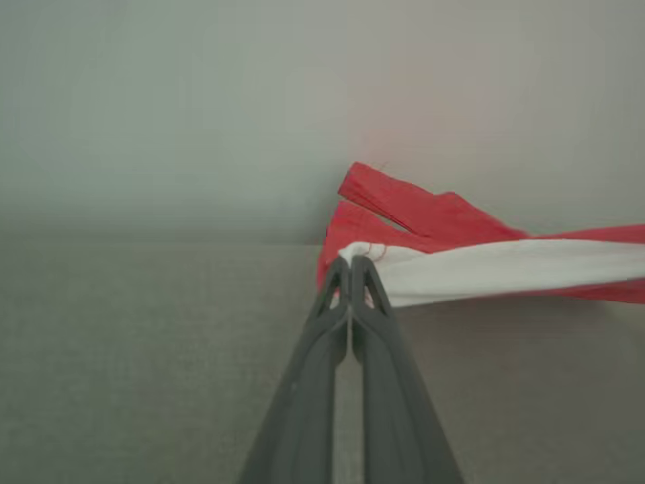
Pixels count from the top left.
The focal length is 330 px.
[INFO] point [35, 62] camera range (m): 0.233
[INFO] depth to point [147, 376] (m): 0.207
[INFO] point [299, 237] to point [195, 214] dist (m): 0.115
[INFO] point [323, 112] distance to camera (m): 0.290
